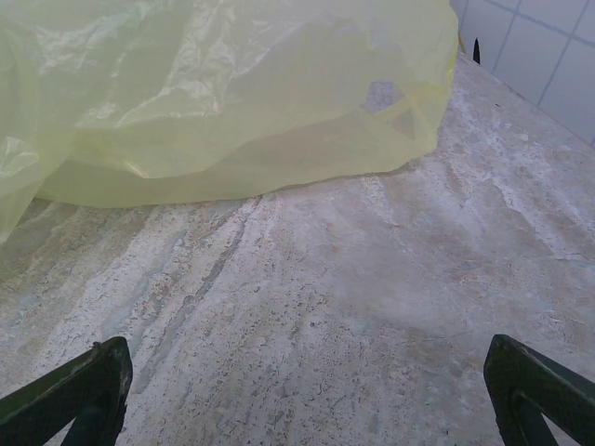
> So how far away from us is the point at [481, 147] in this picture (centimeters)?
Roughly 24 cm.
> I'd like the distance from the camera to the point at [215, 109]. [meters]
Roughly 0.16 m.
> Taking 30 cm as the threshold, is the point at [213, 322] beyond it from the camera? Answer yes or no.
No.
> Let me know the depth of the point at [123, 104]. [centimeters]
Roughly 15 cm.
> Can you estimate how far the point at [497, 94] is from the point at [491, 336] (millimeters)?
Roughly 219 mm.
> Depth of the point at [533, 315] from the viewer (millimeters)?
Roughly 151 mm.
